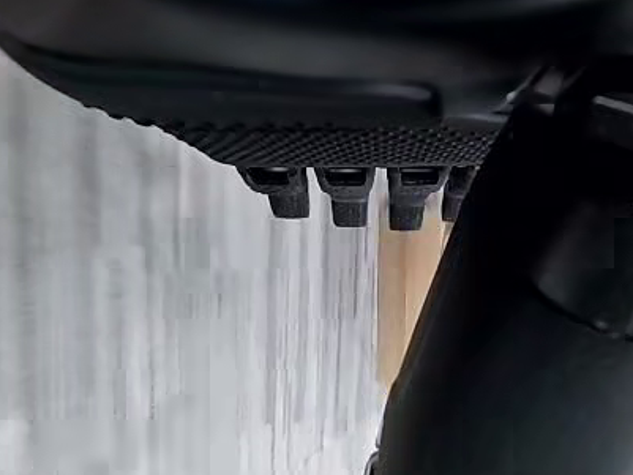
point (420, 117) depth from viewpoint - 7 cm
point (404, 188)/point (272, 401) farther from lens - Point (272, 401)
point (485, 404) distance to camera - 6 cm
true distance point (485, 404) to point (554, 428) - 1 cm
